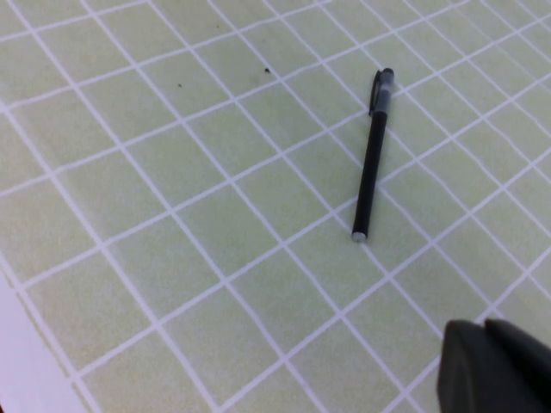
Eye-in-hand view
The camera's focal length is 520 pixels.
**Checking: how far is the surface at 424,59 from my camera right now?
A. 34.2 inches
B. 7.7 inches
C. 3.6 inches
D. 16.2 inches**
D

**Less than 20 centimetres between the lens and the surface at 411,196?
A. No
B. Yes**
A

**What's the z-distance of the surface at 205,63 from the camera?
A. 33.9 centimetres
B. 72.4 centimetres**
A

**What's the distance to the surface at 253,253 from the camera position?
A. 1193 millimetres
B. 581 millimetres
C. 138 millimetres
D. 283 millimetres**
D

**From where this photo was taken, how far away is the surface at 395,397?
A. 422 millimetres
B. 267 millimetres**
B

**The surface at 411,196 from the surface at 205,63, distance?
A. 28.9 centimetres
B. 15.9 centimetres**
B

